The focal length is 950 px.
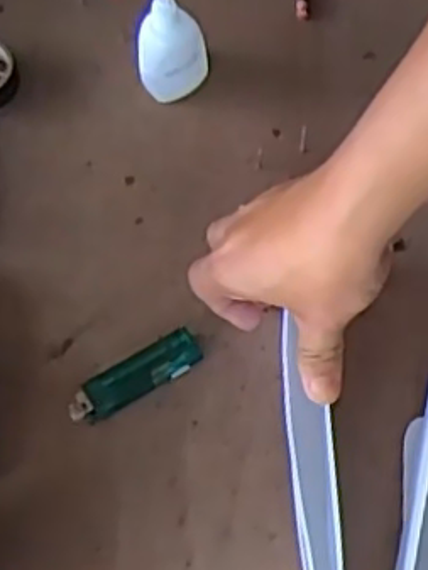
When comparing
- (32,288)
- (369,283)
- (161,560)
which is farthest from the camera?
(32,288)

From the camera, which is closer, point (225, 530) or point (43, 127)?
point (225, 530)

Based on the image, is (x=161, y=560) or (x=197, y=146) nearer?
(x=161, y=560)

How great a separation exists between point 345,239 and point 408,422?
16.7 cm

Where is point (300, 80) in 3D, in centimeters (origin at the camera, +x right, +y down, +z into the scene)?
(5.8, -13.6, 63.6)

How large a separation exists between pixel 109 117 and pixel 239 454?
23.5cm

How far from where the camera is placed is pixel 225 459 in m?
0.545

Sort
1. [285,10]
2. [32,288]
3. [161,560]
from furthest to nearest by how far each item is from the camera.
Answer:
[285,10] → [32,288] → [161,560]

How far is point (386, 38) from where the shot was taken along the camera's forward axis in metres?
0.636

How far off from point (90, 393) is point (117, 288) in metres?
0.069

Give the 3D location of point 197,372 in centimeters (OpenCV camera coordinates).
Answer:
(-0.9, 5.2, 56.0)

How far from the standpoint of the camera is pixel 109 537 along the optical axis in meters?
0.534

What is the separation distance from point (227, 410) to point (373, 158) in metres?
0.209

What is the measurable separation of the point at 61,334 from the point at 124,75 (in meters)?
0.180

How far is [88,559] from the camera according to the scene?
529mm

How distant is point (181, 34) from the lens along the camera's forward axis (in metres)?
0.581

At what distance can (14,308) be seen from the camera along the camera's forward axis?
0.581 metres

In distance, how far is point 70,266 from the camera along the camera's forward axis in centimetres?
59.1

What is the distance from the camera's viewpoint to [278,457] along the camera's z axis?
0.543 m

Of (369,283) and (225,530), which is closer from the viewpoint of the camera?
(369,283)

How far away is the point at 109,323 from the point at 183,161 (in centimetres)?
11.6

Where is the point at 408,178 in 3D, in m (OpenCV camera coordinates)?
(0.082, -0.045, 0.398)

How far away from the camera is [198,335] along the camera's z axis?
1.862ft
